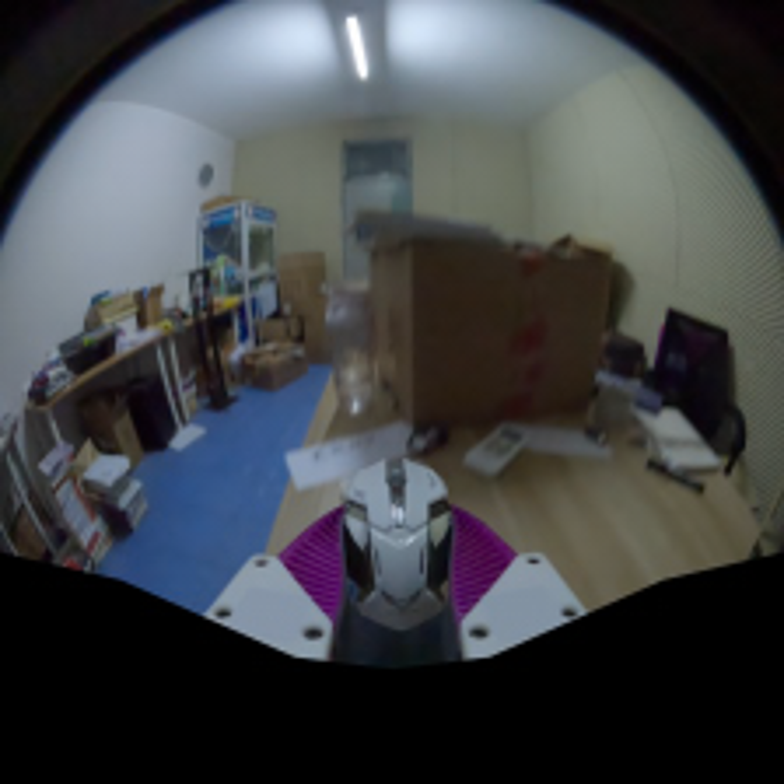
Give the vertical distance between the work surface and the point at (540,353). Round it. It's 13 centimeters up.
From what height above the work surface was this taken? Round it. It's 28 centimeters up.
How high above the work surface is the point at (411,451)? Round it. It's 0 centimeters up.
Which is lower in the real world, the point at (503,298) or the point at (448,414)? It's the point at (448,414).
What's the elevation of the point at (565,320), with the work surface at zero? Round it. It's 19 centimeters up.
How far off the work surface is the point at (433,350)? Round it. Its height is 14 centimeters.
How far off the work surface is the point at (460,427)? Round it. It's 0 centimeters up.
